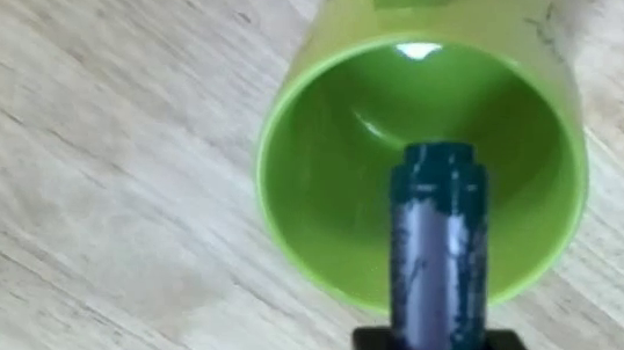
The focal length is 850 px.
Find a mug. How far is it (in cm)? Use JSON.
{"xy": [465, 80], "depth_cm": 29.3}
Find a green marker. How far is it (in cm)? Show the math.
Pixel: (440, 184)
Edges: (392, 327), (484, 327)
Span in pixels = 484 − 392 = 92 px
True span ≈ 1.7 cm
Distance = focal length × true span / span in pixels = 850 × 1.7 / 92 = 15.7 cm
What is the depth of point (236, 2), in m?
0.297
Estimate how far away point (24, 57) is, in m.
0.328
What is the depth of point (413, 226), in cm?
16.0
